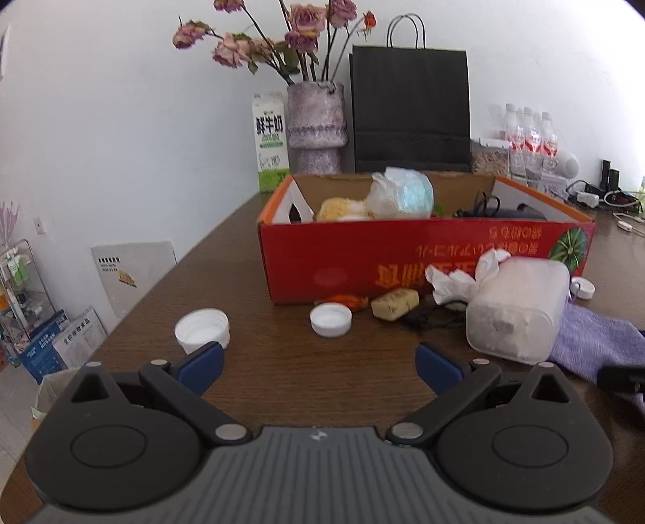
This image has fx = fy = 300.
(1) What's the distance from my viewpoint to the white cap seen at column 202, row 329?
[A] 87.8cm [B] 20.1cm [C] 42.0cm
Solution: B
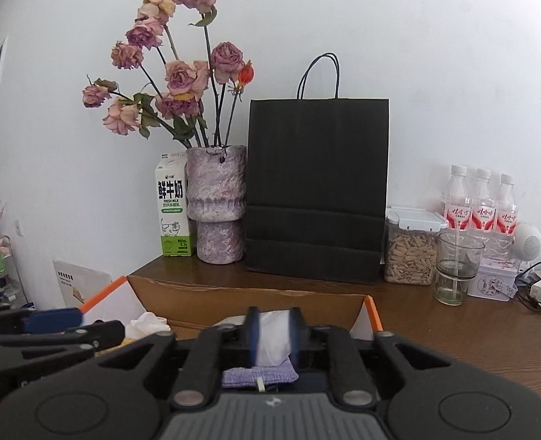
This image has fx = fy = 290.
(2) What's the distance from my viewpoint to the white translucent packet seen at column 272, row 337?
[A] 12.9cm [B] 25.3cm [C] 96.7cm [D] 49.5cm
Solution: B
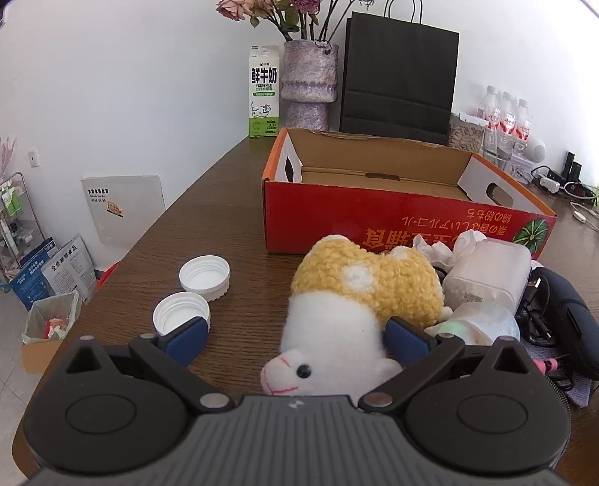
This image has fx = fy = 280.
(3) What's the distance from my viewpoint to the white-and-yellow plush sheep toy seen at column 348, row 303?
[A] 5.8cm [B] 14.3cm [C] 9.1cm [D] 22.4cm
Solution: B
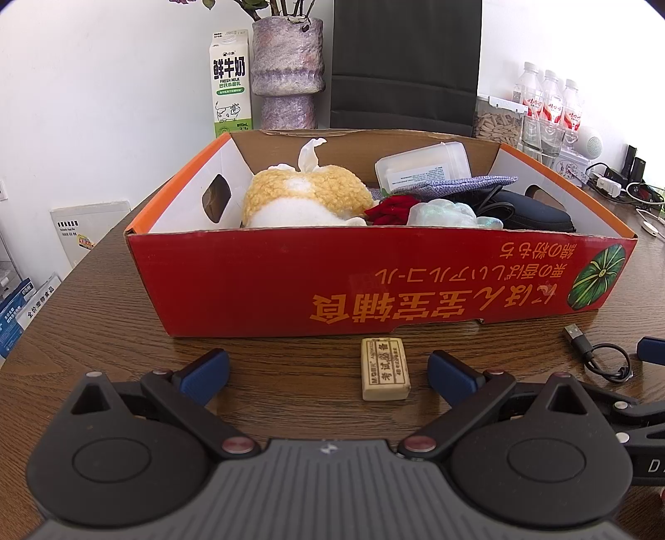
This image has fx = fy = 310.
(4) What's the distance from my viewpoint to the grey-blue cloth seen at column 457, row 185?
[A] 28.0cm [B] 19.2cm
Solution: B
